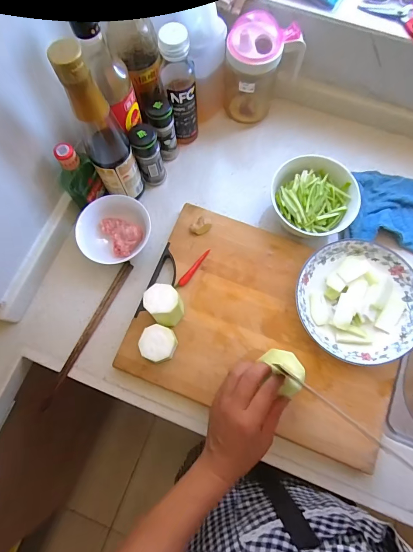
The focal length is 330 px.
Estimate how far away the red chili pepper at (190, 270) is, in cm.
50.2
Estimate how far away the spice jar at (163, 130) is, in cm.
53.9
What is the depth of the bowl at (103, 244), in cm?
51.6
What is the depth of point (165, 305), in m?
0.444
